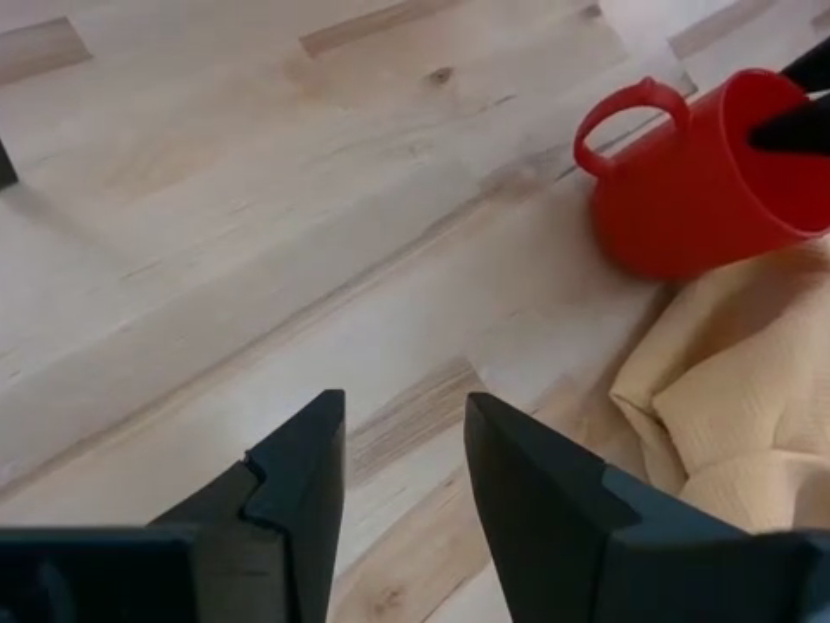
Question: teleop check: sideways distance from claw to the handle?
Answer: 5.1 in right

Question: Is the red mug on the gripper's right or left side?
Answer: right

Question: Looking down the gripper's axis, how far ahead of the tips is the handle?
Answer: 7.5 in

Question: Approach-axis distance from fingertips to the red mug, please.
Answer: 7.1 in

